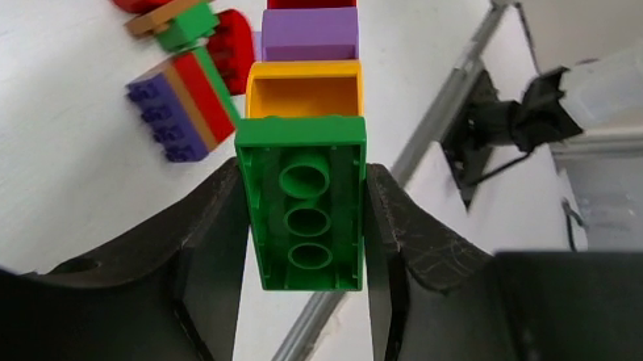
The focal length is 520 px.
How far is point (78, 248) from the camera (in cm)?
30.7
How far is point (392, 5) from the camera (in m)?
0.608
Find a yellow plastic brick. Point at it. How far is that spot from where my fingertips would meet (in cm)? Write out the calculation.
Where the fingertips would meet: at (306, 173), depth ≈ 14.9 cm
Yellow plastic brick: at (284, 89), depth ≈ 15.0 cm
Forward = object depth - fingertip depth = 15.0 - 14.9 = 0.1 cm
Right of the fingertips ≈ -0.6 cm
Down from the fingertips ≈ -2.4 cm
Distance = sqrt(forward^2 + right^2 + down^2) = sqrt(0.1^2 + (-0.6)^2 + (-2.4)^2) = 2.5 cm
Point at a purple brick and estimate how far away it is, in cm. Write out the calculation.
Location: (296, 34)
Edge pixels: (261, 35), (357, 33)
Apparent span = sqrt((357 - 261)^2 + (35 - 33)^2) = 96 px
True span ≈ 3.1 cm
Depth = focal length * true span / apparent span = 520 * 3.1 / 96 = 16.8 cm
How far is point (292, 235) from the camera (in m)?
0.151
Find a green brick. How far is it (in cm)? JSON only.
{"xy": [301, 166], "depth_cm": 13.0}
